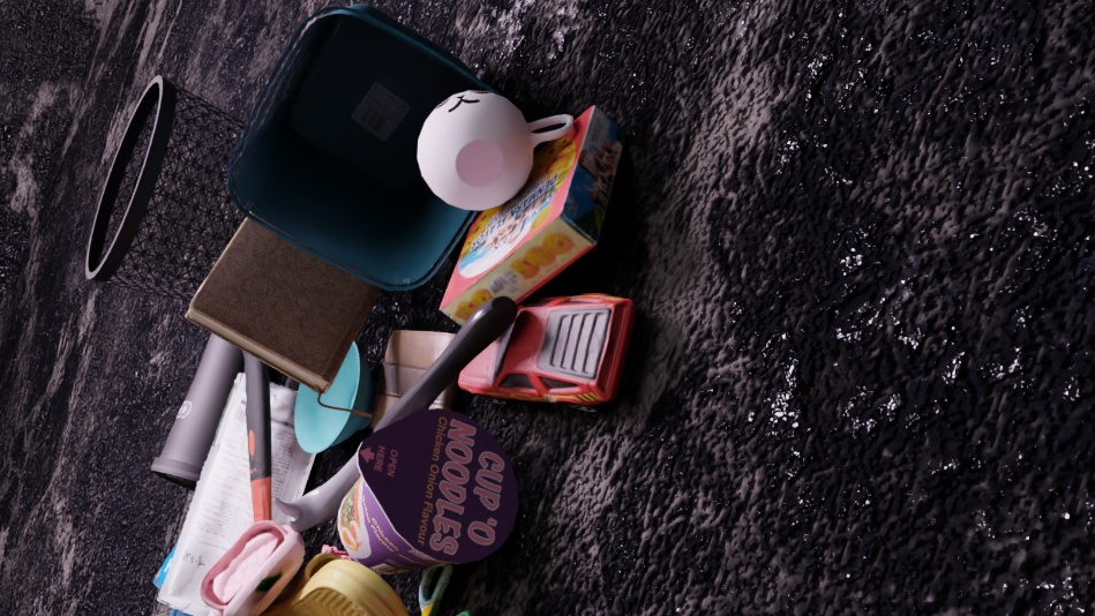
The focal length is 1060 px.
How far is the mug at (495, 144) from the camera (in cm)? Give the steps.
Opposite edges: (420, 130), (571, 129)
Real span across the line of sight ≈ 11.6 cm
Apparent span = √((571 - 420)² + (130 - 129)²) = 151 px
Depth = focal length × real span / apparent span = 1060 × 11.6 / 151 = 81.4 cm
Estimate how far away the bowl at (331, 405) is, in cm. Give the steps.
Opposite edges: (295, 433), (371, 374)
Real span across the line of sight ≈ 9.5 cm
Apparent span = √((371 - 295)² + (433 - 374)²) = 96 px
Depth = focal length × real span / apparent span = 1060 × 9.5 / 96 = 104.9 cm
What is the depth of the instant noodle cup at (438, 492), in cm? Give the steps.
Opposite edges: (337, 512), (517, 512)
Real span across the line of sight ≈ 14.3 cm
Apparent span = 517 - 337 = 180 px
Depth = focal length × real span / apparent span = 1060 × 14.3 / 180 = 84.2 cm
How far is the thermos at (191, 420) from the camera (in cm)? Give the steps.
Opposite edges: (231, 345), (170, 481)
Real span across the line of sight ≈ 17.5 cm
Apparent span = √((231 - 170)² + (481 - 345)²) = 149 px
Depth = focal length × real span / apparent span = 1060 × 17.5 / 149 = 124.5 cm
